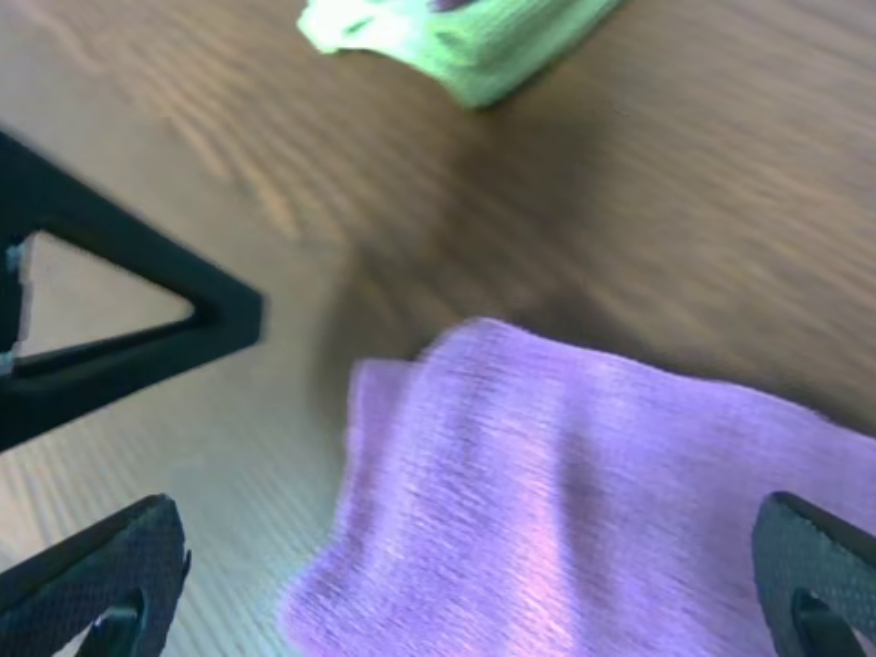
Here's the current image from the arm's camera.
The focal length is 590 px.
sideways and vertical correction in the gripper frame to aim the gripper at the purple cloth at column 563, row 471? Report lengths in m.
It's 0.029 m to the right and 0.034 m down in the gripper's frame.

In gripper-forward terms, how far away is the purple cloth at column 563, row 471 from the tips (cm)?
Roughly 6.1 cm ahead of the tips.

